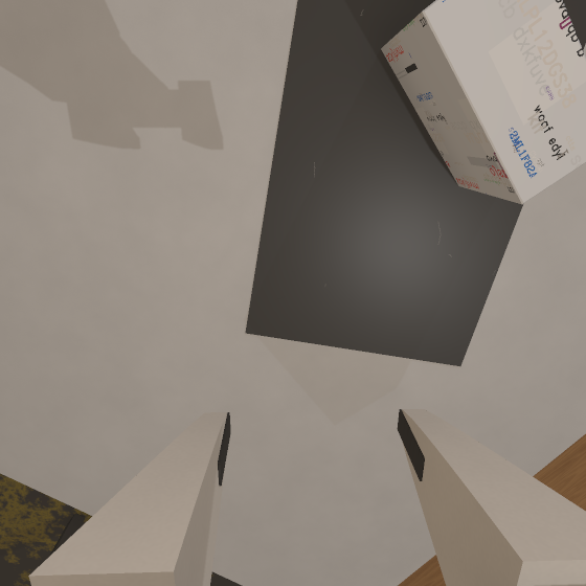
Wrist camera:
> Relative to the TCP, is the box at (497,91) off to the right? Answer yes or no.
yes
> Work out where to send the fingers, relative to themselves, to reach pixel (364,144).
right: 5.8 cm, then up: 8.3 cm, then forward: 23.8 cm
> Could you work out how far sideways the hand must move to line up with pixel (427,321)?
right: 12.8 cm
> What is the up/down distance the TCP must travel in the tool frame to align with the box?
up: 10.8 cm
